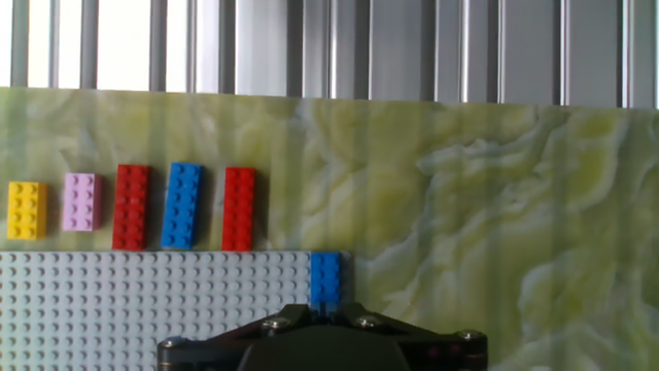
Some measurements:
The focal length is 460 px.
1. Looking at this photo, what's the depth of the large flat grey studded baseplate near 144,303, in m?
0.268 meters
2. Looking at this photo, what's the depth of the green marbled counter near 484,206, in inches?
10.9 inches
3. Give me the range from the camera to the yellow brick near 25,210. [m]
0.258 meters
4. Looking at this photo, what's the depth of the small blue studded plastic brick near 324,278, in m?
0.264 meters
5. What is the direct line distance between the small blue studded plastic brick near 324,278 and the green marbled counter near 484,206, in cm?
10.4 centimeters
